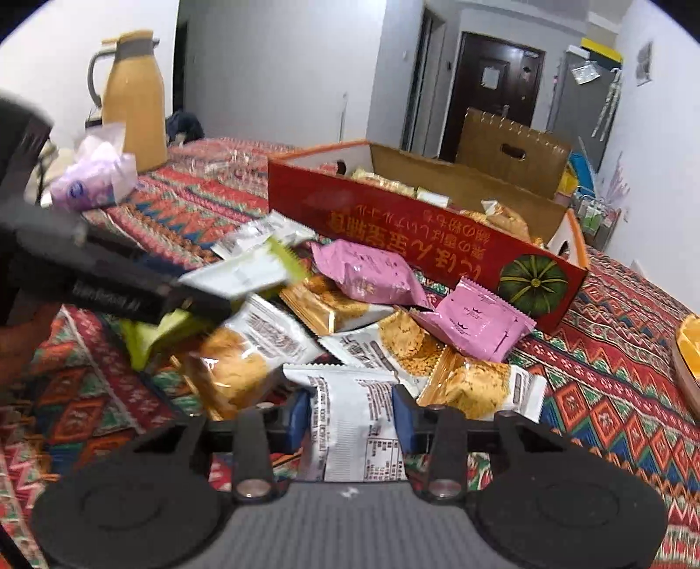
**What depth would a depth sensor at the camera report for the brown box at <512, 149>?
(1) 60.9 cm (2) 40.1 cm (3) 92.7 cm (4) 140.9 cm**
(3)

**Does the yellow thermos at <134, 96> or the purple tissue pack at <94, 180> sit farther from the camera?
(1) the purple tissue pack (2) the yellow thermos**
(2)

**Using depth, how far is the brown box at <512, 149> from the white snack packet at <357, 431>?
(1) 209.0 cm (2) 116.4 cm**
(2)

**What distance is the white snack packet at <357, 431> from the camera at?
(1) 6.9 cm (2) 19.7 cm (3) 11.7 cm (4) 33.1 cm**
(3)

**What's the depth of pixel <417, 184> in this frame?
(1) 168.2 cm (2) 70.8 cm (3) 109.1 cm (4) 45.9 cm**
(4)

